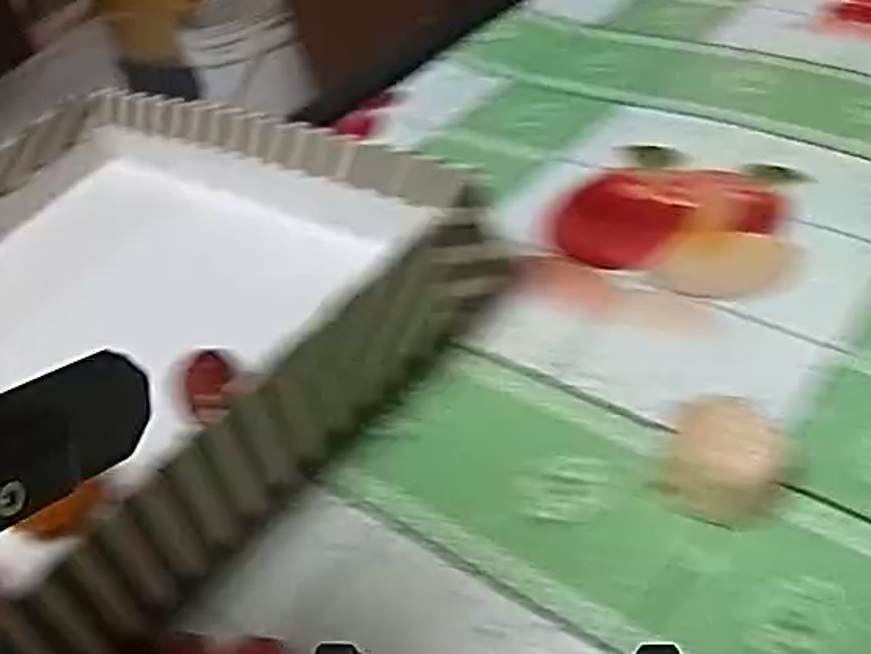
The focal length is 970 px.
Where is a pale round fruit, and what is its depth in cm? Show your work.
Location: (728, 459)
Opposite edges: (661, 448), (789, 473)
Span in the image = √((789 - 661)² + (473 - 448)²) = 130 px
True span ≈ 3.0 cm
Depth = focal length · true span / span in the image = 970 · 3.0 / 130 = 22.4 cm
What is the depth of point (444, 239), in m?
0.260
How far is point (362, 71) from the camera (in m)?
0.428
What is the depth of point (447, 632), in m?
0.216
